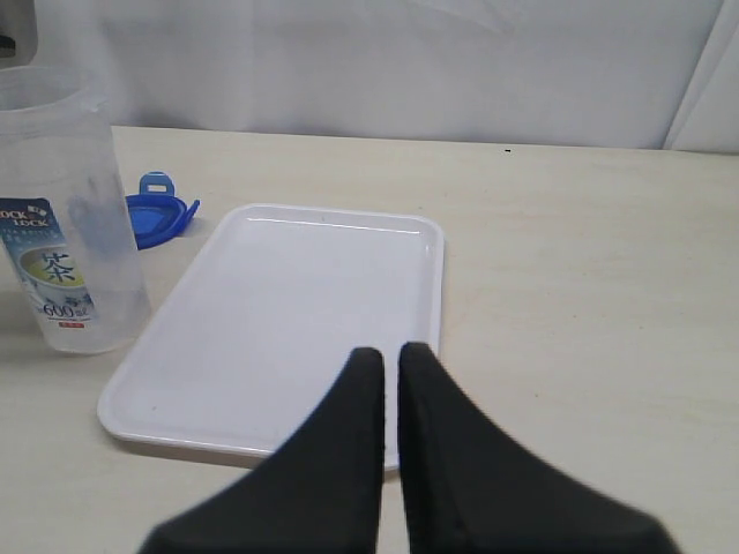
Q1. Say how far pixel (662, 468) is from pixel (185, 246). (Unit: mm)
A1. 390 mm or so.

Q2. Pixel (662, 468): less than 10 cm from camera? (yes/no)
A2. No

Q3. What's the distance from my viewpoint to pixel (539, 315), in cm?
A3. Roughly 42.8 cm.

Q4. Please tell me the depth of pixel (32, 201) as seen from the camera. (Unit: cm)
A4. It's about 31.1 cm away.

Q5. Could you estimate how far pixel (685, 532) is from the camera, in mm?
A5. Roughly 288 mm from the viewpoint.

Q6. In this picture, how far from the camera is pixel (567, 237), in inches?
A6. 20.6 in, roughly.

